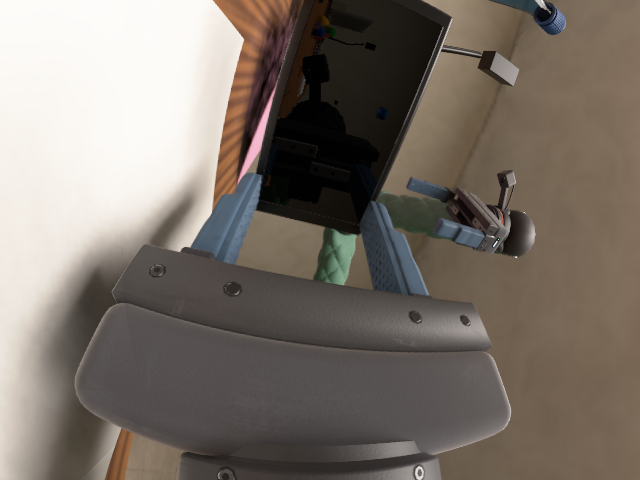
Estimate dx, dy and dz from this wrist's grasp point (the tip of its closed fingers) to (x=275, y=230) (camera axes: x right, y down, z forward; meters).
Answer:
(-0.633, -0.113, 3.432)

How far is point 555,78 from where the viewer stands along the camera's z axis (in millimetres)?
1352

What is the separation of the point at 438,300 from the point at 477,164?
3.400 meters

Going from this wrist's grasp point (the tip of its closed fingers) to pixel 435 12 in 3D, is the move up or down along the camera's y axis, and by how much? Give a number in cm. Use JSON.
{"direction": "up", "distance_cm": 9.3}

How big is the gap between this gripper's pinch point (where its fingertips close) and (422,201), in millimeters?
441

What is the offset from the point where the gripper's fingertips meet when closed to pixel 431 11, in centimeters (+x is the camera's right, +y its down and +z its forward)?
(6.1, -9.3, -6.9)

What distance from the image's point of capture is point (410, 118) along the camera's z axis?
12.0 cm

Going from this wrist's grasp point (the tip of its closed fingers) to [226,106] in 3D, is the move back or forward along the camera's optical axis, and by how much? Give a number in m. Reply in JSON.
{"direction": "forward", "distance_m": 0.025}

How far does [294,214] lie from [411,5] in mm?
140

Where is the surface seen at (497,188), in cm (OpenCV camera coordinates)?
(198.1, -57.5, 230.4)

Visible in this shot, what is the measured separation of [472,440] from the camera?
0.134 ft

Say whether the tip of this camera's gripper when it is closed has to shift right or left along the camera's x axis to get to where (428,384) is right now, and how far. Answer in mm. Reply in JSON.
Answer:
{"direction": "right", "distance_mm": 30}

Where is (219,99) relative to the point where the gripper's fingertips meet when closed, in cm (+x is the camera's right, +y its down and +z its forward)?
(-6.9, -7.9, 0.4)

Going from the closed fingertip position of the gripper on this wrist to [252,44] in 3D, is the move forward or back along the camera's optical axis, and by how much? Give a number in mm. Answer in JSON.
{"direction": "forward", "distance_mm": 35}

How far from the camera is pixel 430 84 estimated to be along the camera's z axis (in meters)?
2.321

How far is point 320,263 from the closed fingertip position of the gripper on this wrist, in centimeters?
65.7

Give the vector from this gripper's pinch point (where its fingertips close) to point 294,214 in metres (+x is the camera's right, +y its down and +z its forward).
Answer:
(-0.012, 0.007, 0.006)

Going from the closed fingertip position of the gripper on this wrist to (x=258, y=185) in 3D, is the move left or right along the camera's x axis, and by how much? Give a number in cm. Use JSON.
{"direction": "left", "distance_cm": 3.0}

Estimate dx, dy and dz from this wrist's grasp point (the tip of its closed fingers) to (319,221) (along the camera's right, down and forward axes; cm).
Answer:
(0.4, 1.2, 0.9)
